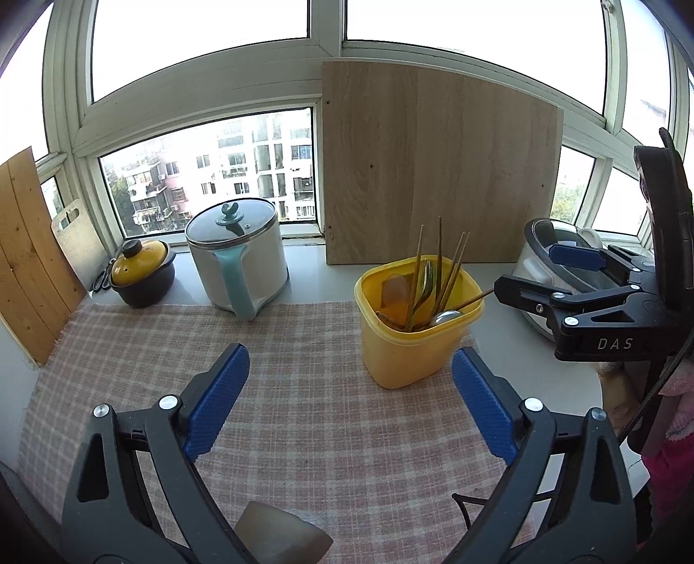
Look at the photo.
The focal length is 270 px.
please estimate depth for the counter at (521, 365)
Approximately 360 millimeters
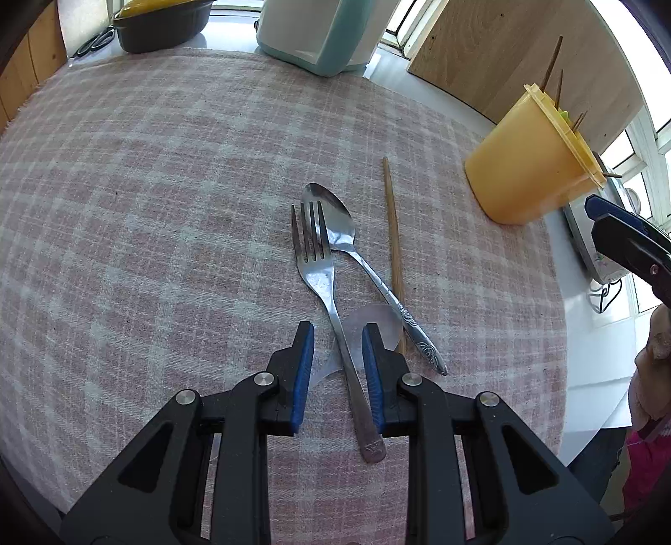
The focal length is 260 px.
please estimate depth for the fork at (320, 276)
Approximately 166 millimeters
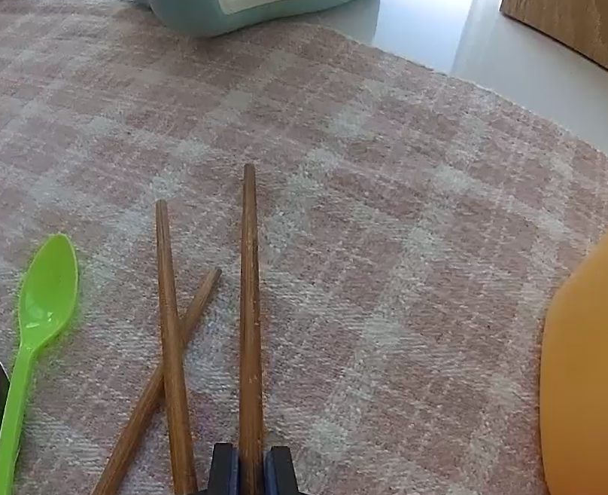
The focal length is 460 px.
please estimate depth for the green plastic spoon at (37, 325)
Approximately 133 millimeters
